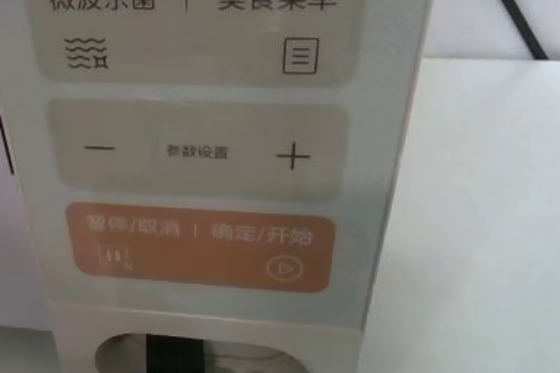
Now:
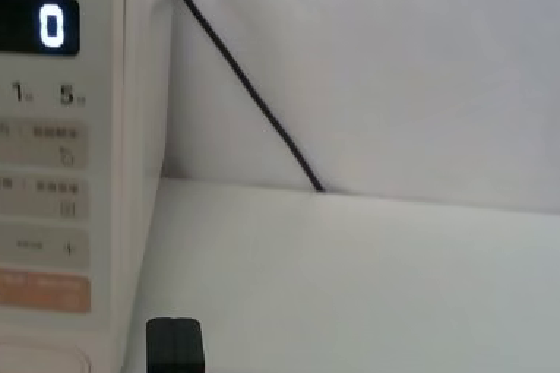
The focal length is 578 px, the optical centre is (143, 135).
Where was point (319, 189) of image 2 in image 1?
[539, 56]
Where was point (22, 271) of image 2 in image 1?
[179, 210]
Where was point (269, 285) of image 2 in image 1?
[522, 201]
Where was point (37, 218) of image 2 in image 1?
[218, 86]
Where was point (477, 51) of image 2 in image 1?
out of view
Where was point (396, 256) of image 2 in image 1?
out of view
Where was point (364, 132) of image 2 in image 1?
out of view
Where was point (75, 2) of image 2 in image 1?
out of view
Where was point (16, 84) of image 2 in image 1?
out of view
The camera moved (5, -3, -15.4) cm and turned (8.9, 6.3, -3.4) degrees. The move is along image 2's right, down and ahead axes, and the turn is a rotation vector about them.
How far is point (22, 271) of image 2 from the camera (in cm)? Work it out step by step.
Same point in image 1: (179, 210)
Lens distortion: small
Corrected for the turn = (179, 210) rotated by (-8.9, -6.3, 3.4) degrees = (108, 304)
Parallax in x = 108 − 22 = 86 px
Pixels from centre = 108 − 143 = -35 px
Depth = (focal length × move right − pixels from centre × move ahead) / parallax = (578 × 5 − (-35) × (-15.4)) / 86 = (2890 − 539) / 86 = 2351 / 86 = 27.3 cm
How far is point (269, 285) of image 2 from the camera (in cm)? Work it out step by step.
Same point in image 1: (522, 201)
Lens distortion: small
Corrected for the turn = (522, 201) rotated by (-8.9, -6.3, 3.4) degrees = (440, 307)
Parallax in x = 440 − 269 = 171 px
Pixels from centre = 440 − 143 = 297 px
Depth = (focal length × move right − pixels from centre × move ahead) / parallax = (578 × 5 − 297 × (-15.4)) / 171 = (2890 − (-4573.8)) / 171 = 7463.8 / 171 = 43.6 cm
